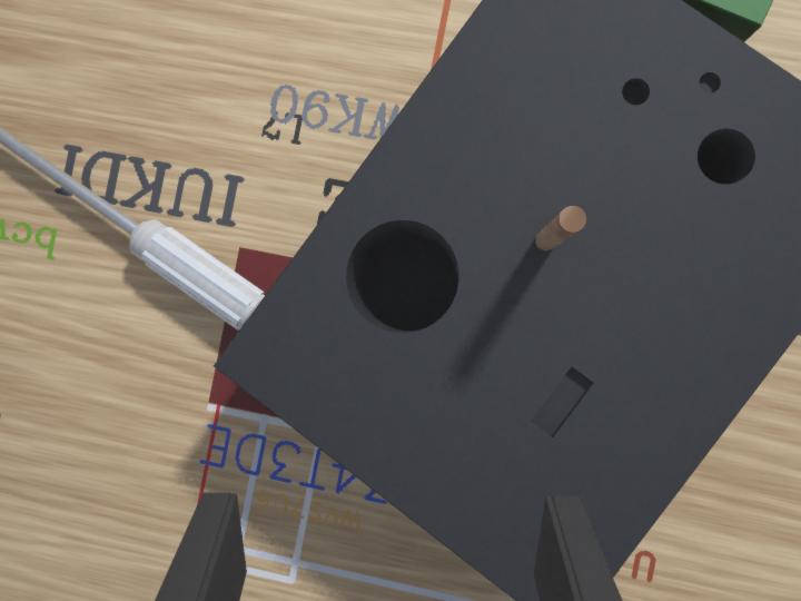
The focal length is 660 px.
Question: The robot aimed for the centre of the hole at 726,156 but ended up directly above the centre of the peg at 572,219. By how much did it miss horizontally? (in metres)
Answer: around 0.065 metres

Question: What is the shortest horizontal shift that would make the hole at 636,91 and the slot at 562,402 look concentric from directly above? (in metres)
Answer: around 0.107 metres

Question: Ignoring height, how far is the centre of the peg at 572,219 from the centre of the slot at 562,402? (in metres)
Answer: around 0.054 metres

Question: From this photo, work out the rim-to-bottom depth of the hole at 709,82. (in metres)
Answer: around 0.003 metres

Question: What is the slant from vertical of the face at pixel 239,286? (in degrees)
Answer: around 37 deg

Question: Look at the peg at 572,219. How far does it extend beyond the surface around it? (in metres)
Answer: around 0.049 metres

